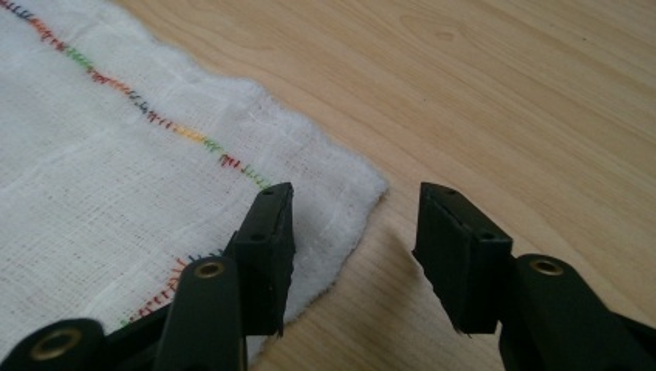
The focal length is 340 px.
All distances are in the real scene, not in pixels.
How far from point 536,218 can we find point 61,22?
0.210 m

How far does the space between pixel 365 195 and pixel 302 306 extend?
39 millimetres

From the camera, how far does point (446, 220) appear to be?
0.079 m

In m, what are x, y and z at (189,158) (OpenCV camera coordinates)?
(-0.050, -0.010, 0.121)

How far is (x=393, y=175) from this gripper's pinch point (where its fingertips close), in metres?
0.025

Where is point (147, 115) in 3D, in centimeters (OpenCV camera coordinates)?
(-6.8, -2.7, 12.7)

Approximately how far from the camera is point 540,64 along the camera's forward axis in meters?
0.162

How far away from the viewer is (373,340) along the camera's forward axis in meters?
0.101

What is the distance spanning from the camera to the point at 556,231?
4.86 inches

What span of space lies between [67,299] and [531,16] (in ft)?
0.755

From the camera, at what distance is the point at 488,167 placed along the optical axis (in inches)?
5.21

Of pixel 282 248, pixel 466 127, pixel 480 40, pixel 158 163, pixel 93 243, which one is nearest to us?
pixel 282 248

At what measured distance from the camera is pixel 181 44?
0.474 ft

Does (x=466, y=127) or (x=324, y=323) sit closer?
(x=324, y=323)

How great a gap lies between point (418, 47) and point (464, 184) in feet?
0.238

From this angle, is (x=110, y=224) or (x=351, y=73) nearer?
(x=110, y=224)

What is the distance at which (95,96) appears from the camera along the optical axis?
0.128 m

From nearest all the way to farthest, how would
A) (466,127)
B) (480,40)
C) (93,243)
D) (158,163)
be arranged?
(93,243)
(158,163)
(466,127)
(480,40)

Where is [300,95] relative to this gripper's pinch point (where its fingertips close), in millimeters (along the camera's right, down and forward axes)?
(-20, -46, 26)

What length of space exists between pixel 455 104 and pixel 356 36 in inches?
2.19

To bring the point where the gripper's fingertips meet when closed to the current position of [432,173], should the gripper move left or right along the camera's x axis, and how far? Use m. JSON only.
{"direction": "right", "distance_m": 0.032}

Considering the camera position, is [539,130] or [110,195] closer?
[110,195]

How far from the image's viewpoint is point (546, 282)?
6.2 centimetres

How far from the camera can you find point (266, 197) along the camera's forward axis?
8.8 cm

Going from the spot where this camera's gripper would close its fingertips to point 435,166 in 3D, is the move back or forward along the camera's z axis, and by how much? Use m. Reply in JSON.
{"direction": "forward", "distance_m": 0.018}

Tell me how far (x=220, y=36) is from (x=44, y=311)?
120mm

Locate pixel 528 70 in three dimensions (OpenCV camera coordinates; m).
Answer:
(0.096, -0.056, 0.159)
